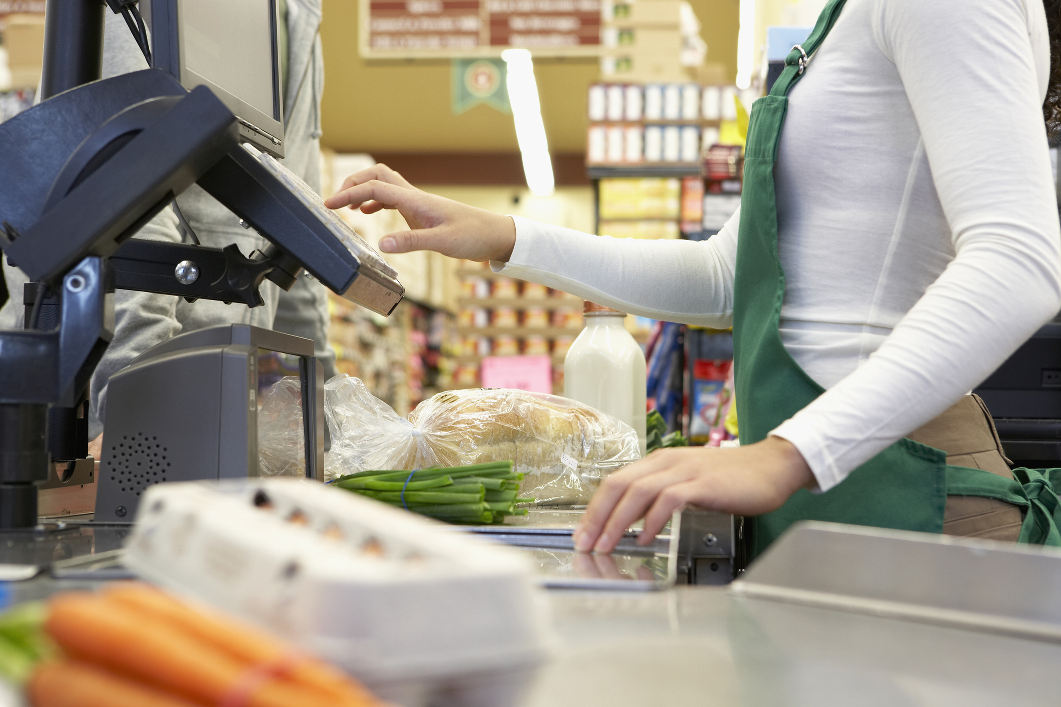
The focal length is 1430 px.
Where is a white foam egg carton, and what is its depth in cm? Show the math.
Pixel: (346, 577)
Endpoints: (139, 516), (547, 637)
Span in pixels = sqrt((547 - 139)^2 + (637 - 516)^2) = 426 px
Actual span: about 25.5 cm
Depth = focal length * actual span / span in pixels = 1430 * 25.5 / 426 = 85.6 cm
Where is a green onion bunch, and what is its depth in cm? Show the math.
Pixel: (445, 491)
Endpoints: (331, 482), (533, 499)
Span in pixels = sqrt((533 - 331)^2 + (499 - 482)^2) = 203 px
Actual span: about 19.6 cm
Depth = focal length * actual span / span in pixels = 1430 * 19.6 / 203 = 138.1 cm
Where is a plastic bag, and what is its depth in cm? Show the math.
Pixel: (479, 437)
Endpoints: (329, 422), (639, 452)
Span in pixels = sqrt((639 - 329)^2 + (452 - 422)^2) = 311 px
Actual span: about 34.9 cm
Depth = focal length * actual span / span in pixels = 1430 * 34.9 / 311 = 160.5 cm
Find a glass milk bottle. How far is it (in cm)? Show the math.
Pixel: (607, 369)
Endpoints: (586, 302), (642, 456)
Span in pixels = sqrt((642 - 586)^2 + (456 - 302)^2) = 164 px
Actual span: about 21.6 cm
Depth = focal length * actual span / span in pixels = 1430 * 21.6 / 164 = 188.3 cm
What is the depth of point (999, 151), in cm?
125.4
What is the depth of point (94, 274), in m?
1.22
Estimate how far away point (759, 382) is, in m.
1.41
